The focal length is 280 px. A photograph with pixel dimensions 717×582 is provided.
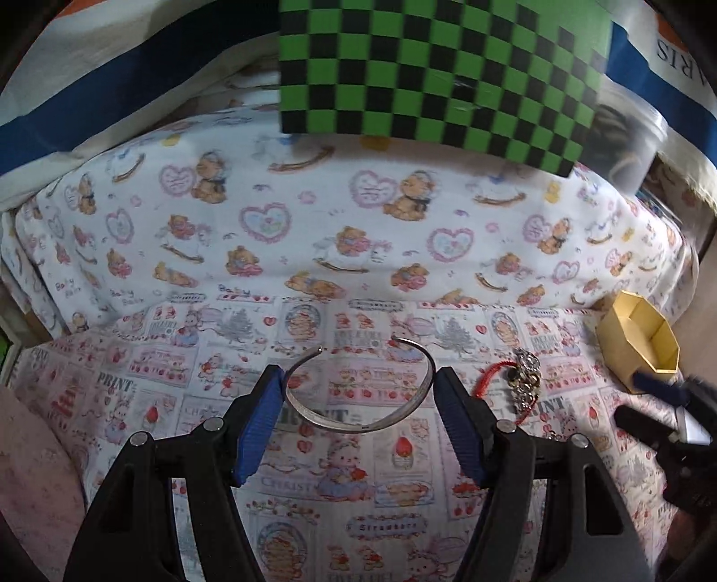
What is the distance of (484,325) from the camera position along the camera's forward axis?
220mm

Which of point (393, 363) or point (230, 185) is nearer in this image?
point (230, 185)

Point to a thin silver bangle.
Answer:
(358, 416)

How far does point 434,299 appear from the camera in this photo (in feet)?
0.762

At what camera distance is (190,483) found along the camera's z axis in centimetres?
4.8

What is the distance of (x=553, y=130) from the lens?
10.2 centimetres

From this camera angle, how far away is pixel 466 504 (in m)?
0.120

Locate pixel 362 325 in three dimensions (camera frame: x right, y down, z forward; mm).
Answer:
(5, 20, 210)

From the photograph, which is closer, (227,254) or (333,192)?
(333,192)

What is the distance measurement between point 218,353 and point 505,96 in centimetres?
24.2

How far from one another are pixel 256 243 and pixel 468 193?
15.1 cm

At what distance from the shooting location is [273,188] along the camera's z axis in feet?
0.513

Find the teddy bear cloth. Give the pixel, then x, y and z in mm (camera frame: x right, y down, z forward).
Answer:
[268, 223], at (-59, -51, 175)

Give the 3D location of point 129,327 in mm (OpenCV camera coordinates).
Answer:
(-225, 29, 203)

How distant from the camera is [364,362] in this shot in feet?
0.614

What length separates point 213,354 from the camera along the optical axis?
0.182m

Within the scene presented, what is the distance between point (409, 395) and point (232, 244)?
164 millimetres

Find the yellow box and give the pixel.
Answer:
(641,340)

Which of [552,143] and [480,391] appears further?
[480,391]

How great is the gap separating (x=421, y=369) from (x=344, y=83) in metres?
0.180
